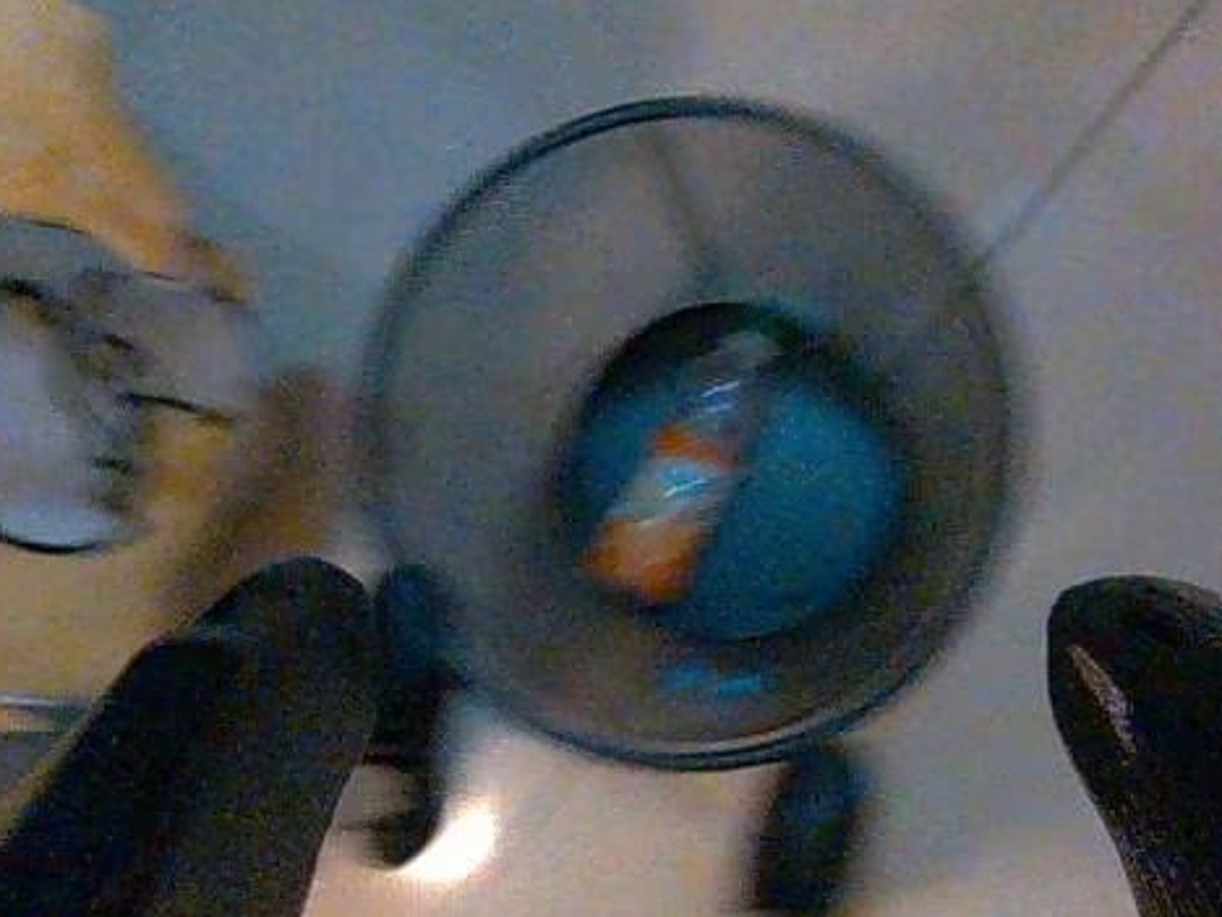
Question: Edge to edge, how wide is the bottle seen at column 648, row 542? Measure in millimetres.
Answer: Close to 54 mm.

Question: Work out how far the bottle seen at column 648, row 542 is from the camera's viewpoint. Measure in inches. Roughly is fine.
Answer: Around 24 in.

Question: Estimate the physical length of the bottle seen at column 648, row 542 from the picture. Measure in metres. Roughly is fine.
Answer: Maybe 0.17 m.

